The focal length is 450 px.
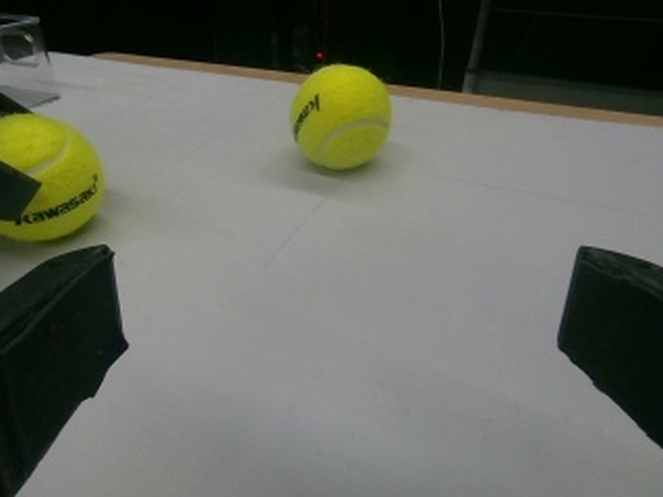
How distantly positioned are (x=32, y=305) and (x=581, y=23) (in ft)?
5.017

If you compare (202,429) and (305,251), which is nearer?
(202,429)

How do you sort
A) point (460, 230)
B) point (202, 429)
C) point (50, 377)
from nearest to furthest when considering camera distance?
point (50, 377) → point (202, 429) → point (460, 230)

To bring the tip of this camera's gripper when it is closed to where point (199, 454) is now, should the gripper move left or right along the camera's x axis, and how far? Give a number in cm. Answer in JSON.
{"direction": "left", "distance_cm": 4.4}

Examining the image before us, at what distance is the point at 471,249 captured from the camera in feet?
0.781

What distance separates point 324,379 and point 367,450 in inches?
1.21

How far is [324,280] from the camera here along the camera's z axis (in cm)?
21.4

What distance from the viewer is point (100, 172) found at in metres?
0.231

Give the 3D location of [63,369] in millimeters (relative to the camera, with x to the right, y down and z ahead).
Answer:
(-41, 19, 66)

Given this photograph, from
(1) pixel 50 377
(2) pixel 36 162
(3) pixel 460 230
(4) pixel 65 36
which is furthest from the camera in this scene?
(4) pixel 65 36

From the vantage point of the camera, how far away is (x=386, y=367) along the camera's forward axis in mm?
174

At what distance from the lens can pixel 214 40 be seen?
132.5 cm

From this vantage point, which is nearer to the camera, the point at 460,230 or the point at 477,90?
the point at 460,230

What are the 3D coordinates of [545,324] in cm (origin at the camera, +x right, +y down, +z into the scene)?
(9.0, 3.2, 19.5)

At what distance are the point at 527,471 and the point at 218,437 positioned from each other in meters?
0.098

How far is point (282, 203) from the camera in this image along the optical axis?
0.885 feet

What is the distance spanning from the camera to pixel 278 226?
0.250 m

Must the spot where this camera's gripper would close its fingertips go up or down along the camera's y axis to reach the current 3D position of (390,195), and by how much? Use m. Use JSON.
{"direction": "up", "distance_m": 0.041}

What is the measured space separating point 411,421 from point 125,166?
0.259 meters

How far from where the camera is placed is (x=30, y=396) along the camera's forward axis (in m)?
0.058

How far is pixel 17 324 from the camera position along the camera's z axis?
2.28 inches

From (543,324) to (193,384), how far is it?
0.145m

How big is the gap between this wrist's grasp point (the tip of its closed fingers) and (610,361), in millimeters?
58

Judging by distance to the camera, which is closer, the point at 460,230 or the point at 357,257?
the point at 357,257

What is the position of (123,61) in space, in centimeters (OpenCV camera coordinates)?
(-26.6, -24.0, 55.6)

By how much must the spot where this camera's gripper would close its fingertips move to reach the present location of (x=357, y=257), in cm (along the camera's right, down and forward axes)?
(1.2, -0.4, 11.6)

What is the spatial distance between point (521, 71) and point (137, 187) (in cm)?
139.2
